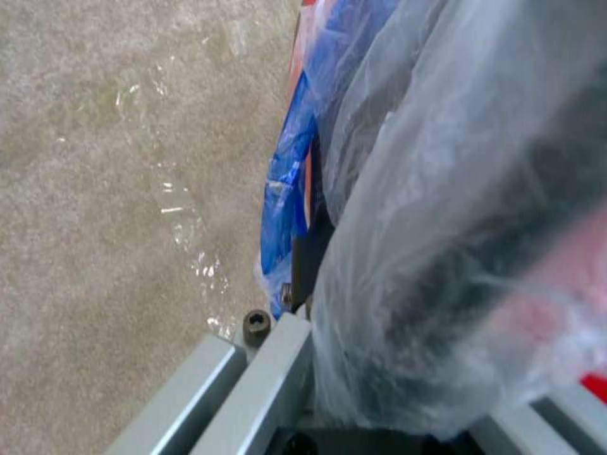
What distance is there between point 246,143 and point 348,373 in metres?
0.407

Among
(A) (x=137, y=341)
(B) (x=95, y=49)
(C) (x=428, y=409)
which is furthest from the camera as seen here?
(B) (x=95, y=49)

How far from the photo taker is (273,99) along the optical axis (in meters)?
0.467

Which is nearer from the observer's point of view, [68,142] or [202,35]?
[68,142]

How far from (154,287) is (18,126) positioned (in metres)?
0.238

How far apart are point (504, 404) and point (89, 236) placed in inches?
17.98

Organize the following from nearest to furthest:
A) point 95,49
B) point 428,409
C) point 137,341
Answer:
point 428,409 → point 137,341 → point 95,49

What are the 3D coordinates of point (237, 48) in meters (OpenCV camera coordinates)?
(-0.100, -0.205, 0.470)

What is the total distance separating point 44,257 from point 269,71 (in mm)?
354

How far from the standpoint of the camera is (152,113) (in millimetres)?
431

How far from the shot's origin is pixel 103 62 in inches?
16.83

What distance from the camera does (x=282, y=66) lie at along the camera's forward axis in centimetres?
47.9

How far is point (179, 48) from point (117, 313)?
29.2 centimetres

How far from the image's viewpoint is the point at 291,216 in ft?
0.434

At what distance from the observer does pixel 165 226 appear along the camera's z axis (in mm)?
412

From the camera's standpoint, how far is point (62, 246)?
0.384 meters

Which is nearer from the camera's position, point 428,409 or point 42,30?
point 428,409

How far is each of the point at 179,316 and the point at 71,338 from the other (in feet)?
0.414

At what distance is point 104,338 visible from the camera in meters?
0.377

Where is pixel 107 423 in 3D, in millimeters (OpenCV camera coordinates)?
(-232, 176, 364)

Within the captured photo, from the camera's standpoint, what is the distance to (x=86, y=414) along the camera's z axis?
0.361m

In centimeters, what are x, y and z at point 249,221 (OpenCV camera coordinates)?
(-7.5, -0.6, 43.5)

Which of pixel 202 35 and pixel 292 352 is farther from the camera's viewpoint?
pixel 202 35
